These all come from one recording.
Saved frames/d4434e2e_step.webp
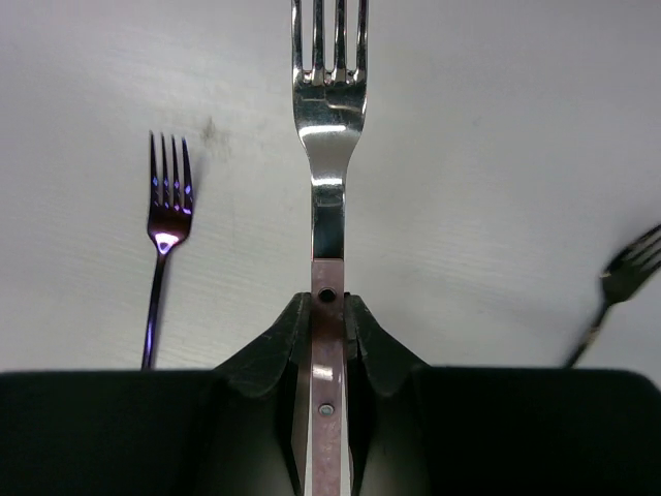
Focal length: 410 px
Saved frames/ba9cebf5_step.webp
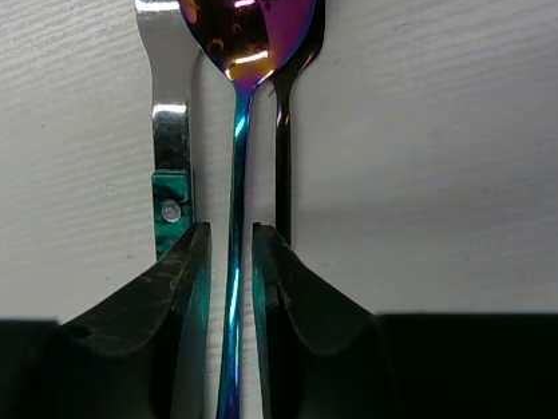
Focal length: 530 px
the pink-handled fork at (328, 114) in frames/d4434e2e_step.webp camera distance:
12.7 cm
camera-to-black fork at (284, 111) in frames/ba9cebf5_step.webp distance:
15.5 cm
